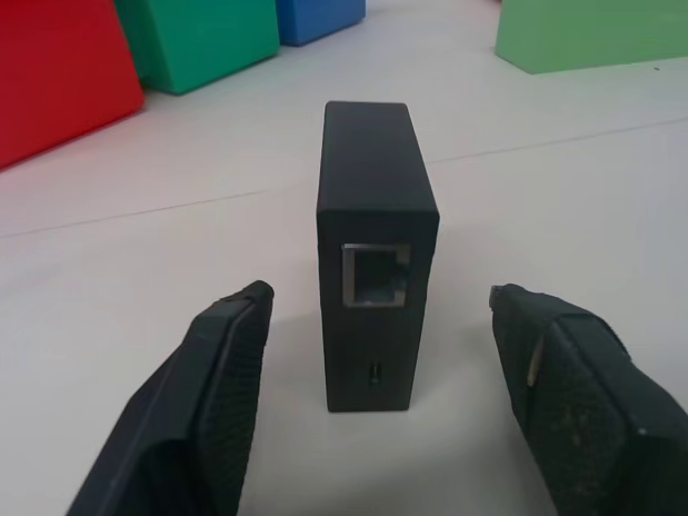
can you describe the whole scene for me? a black box with a square window on its front stands on a white surface between two dark gripper fingers. behind it, partly cut off by the frame, are red, green and blue blocks, with a lighter green one off to the right. a thin line runs across the white surface.
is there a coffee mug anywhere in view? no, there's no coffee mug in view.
Does the gap between the lens and the small black box @ (375, 206) exceed 46 millimetres? Yes or no? yes
In this picture, how far from the camera is the point at (366, 294)? Reply in plain English. I'd estimate 83 millimetres.
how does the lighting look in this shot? soft and fairly even, with faint shadows
